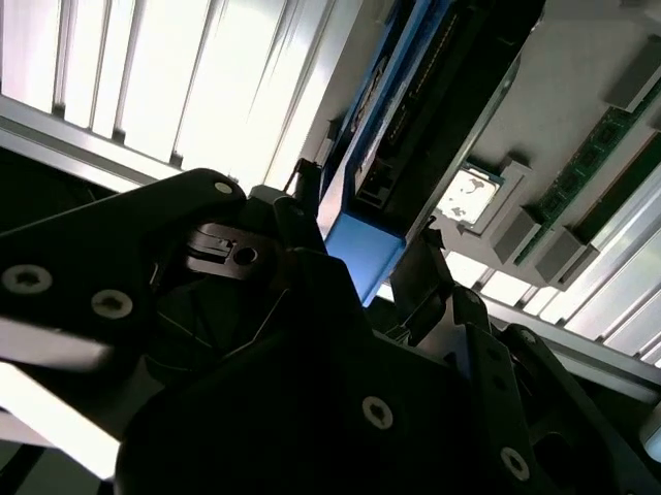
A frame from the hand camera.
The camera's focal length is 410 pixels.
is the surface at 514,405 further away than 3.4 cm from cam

yes

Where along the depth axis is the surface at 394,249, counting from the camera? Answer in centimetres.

11.8 cm

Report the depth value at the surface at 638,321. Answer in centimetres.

32.1 cm

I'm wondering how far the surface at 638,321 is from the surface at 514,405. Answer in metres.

0.322 m

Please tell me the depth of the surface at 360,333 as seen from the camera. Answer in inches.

3.1 in

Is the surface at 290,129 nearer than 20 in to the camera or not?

yes

